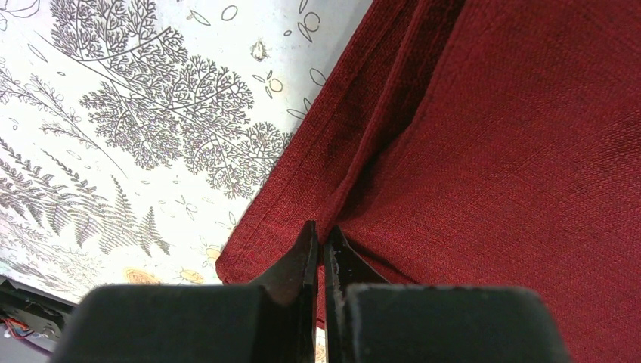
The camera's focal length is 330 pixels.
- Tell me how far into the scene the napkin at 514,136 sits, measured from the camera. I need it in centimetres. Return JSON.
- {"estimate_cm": 11.7}
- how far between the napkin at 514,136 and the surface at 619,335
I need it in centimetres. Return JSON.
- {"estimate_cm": 14.2}
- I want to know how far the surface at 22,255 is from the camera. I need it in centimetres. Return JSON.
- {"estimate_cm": 29.4}
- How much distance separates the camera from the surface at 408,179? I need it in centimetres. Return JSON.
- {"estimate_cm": 13.7}
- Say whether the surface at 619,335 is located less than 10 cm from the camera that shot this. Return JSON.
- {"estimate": false}
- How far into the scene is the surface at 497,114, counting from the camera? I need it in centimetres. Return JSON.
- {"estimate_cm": 11.3}
